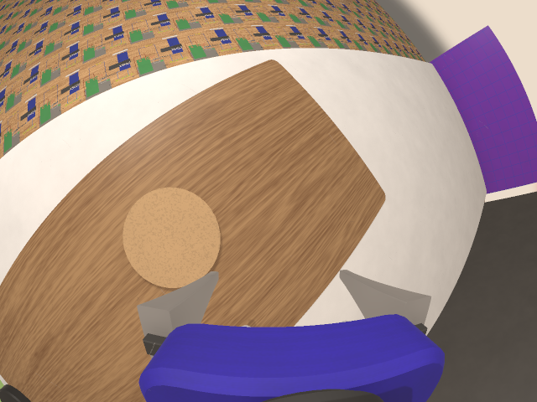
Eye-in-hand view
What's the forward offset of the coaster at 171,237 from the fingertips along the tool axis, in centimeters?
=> Around 4.0 centimeters to go.
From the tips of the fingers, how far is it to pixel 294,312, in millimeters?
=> My estimate: 109 millimeters.
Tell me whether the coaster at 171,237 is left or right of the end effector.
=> Pretty sure it's left.
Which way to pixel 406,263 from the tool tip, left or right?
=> Should be right.
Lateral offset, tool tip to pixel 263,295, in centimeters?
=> It's 1.3 centimeters to the left.
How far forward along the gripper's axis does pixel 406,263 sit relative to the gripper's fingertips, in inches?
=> Roughly 6.2 inches ahead of the tips.
